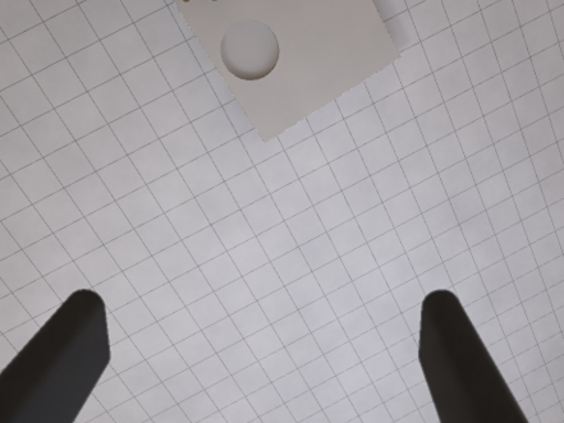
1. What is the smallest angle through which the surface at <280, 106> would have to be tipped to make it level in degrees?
0
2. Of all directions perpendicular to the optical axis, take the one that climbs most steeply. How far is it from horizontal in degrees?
21
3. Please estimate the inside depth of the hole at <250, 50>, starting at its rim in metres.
0.008
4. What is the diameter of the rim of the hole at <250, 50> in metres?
0.049
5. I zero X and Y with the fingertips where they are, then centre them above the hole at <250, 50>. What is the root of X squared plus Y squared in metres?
0.054
